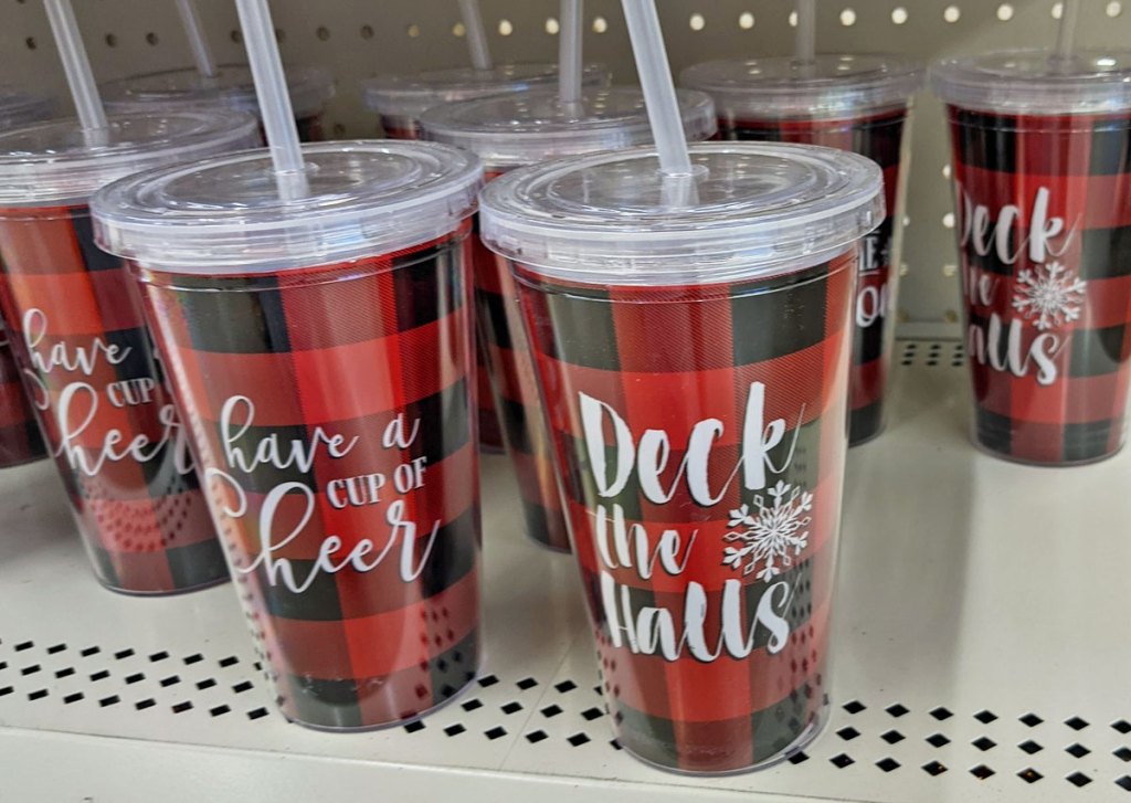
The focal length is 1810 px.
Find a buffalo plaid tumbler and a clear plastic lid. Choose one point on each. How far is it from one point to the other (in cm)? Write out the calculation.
Buffalo plaid tumbler: at (698, 424), depth ≈ 45.1 cm
Clear plastic lid: at (697, 234), depth ≈ 43.8 cm
Difference across the image ≈ 4.6 cm
Depth difference = 45.1 - 43.8 = 1.3 cm
Distance = √(difference across the image² + depth difference²) = √(4.6² + 1.3²) = 4.8 cm
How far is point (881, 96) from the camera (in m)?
0.62
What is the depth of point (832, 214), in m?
0.45
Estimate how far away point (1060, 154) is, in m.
0.59
